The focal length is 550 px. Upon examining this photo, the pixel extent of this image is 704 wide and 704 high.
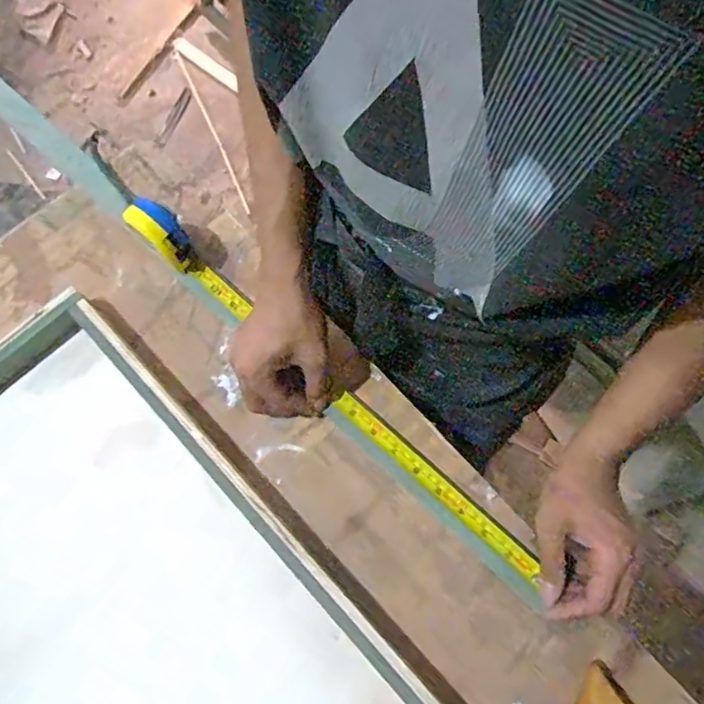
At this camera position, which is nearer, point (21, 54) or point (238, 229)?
point (238, 229)

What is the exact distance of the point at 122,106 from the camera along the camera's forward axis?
1672mm

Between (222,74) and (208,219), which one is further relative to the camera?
(222,74)

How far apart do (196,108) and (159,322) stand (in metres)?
1.39

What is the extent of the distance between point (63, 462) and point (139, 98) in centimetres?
151.9

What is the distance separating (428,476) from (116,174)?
448 millimetres

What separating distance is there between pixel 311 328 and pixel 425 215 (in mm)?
150

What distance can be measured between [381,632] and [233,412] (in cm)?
23.0

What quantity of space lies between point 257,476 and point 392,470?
0.409ft

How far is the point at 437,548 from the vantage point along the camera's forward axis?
478mm

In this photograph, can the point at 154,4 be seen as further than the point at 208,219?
Yes

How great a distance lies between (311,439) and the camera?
50.6 cm

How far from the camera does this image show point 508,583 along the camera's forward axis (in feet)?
1.51

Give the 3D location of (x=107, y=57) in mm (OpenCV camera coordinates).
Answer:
(-782, -941, 1758)

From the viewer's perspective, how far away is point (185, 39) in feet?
5.76

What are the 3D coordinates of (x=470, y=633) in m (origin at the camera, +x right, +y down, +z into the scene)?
(0.099, 0.234, 0.458)

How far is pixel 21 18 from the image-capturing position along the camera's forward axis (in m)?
1.78

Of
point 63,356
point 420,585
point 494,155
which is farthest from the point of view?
point 63,356

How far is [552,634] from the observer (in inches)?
17.75

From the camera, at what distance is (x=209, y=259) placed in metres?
0.56

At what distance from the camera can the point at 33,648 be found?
485 millimetres

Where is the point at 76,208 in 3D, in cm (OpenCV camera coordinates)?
(-29.1, -15.2, 58.2)

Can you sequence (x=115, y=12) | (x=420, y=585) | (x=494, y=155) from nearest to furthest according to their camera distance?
1. (x=494, y=155)
2. (x=420, y=585)
3. (x=115, y=12)
